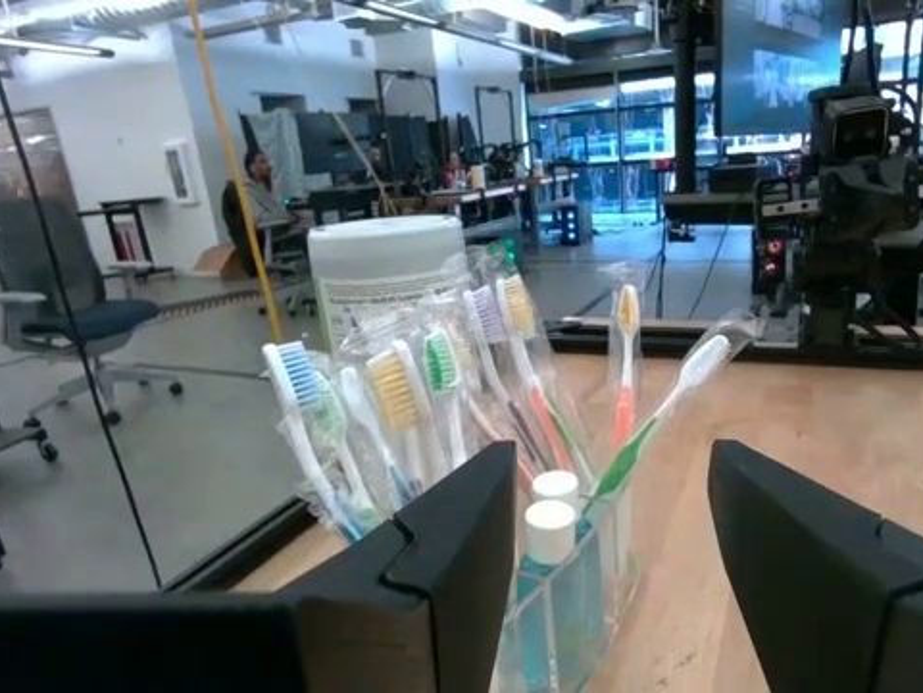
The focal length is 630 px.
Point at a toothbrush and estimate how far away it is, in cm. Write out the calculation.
Position in the image: (708, 359)
Edge pixels: (592, 496), (726, 338)
Span in the image = sqrt((726 - 592)^2 + (496 - 338)^2) = 207 px
Physical span: about 10.7 cm
Depth = focal length * physical span / span in the image = 630 * 10.7 / 207 = 32.6 cm
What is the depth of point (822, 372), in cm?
68.3
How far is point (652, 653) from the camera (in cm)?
32.0
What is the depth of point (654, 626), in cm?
33.8
